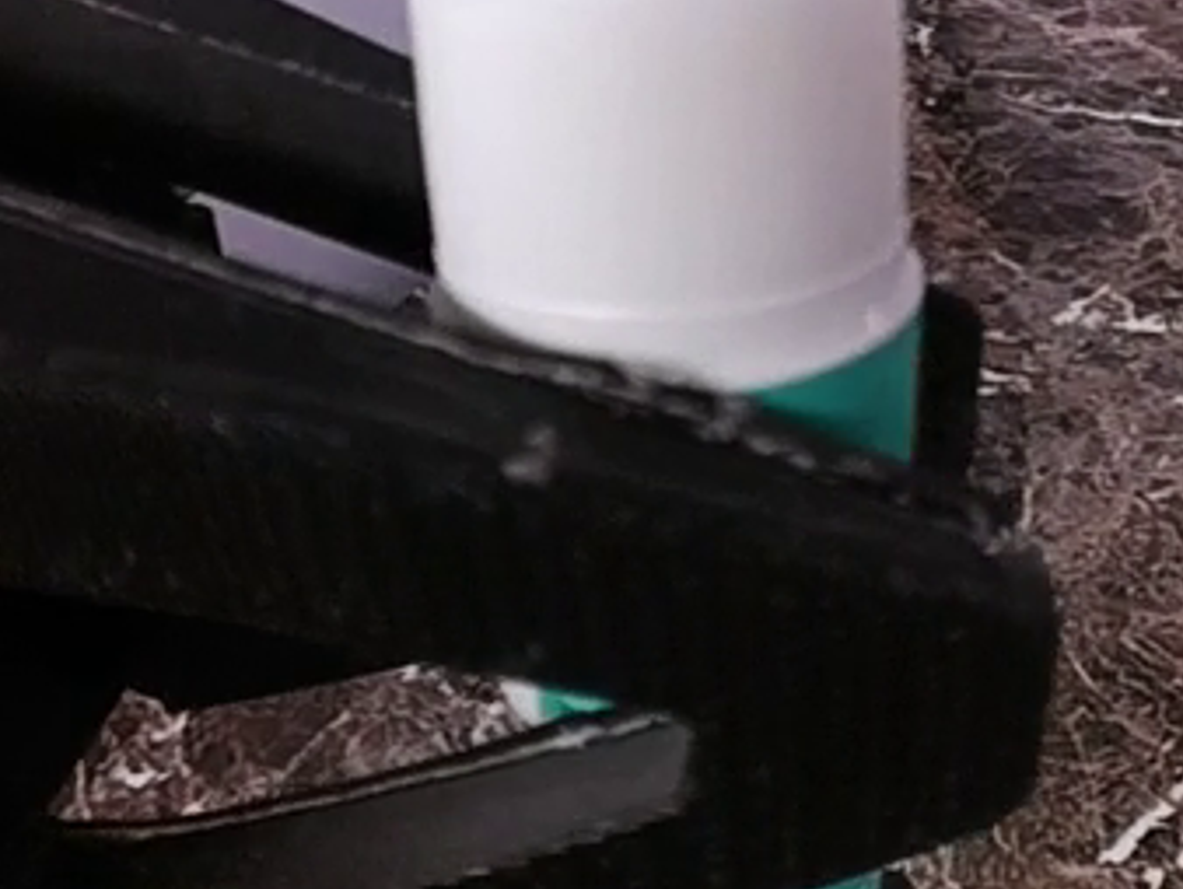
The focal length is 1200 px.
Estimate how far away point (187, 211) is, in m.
0.085
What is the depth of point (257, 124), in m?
0.073
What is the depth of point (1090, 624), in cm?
36.0
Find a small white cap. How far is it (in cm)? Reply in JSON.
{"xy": [659, 47], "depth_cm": 4.4}
